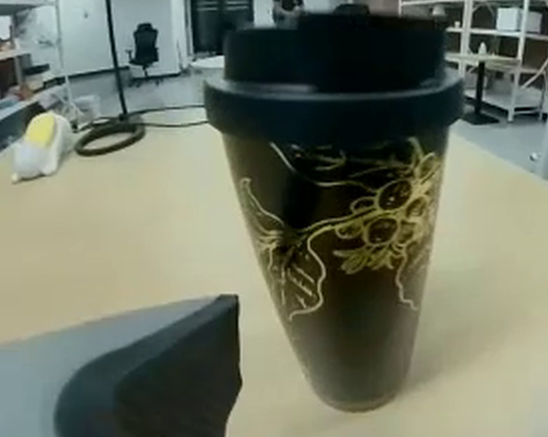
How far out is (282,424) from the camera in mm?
187

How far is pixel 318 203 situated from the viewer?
0.092m

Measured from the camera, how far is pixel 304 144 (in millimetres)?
81

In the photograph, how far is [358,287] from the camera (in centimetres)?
11.1

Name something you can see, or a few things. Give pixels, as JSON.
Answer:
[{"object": "bottle", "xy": [346, 227]}]

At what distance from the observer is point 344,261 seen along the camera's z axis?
10.4cm

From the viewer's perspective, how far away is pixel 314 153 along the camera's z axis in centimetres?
8.2

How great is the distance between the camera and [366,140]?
0.250 ft
